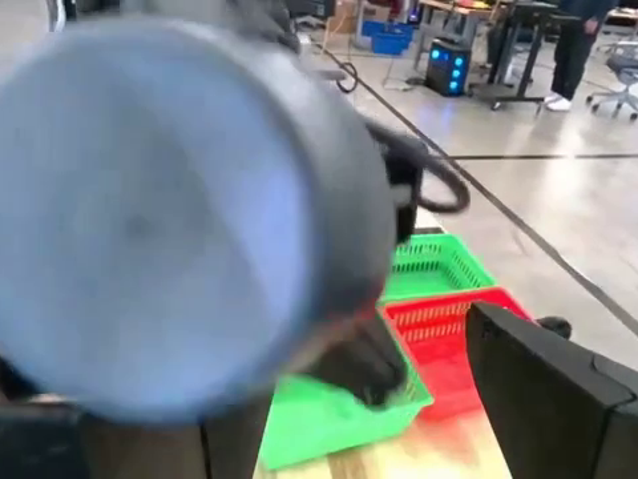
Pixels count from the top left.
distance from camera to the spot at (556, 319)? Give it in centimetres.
47
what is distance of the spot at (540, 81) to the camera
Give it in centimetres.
507
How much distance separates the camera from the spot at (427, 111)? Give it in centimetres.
439
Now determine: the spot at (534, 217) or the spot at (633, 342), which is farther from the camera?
spot at (534, 217)
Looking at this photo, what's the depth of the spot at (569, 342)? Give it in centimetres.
8
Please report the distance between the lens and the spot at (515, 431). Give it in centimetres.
8
